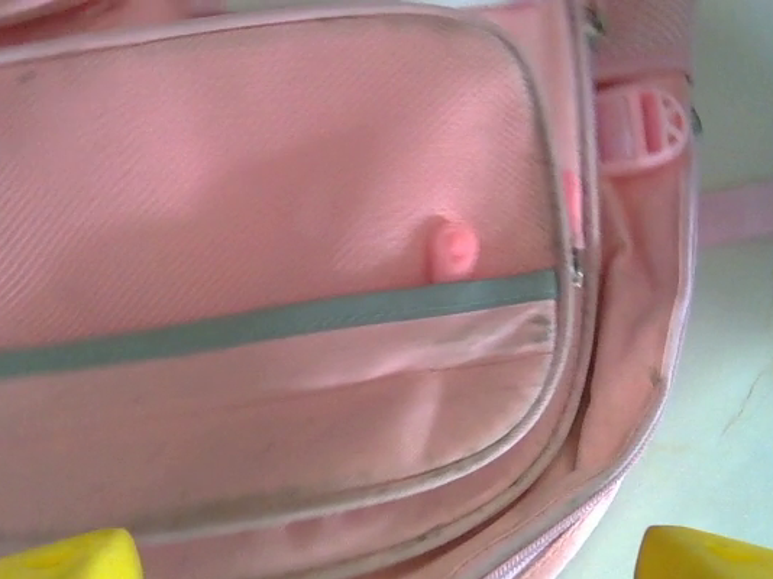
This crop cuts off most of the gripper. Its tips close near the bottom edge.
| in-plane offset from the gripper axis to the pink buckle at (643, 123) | 3.9in to the right, then 2.2in up. |
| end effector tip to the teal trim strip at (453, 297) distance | 3.7in. |
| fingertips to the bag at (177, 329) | 2.4in to the left, then 0.2in up, then 3.1in forward. |
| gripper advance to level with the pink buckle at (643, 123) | 6.6in. |
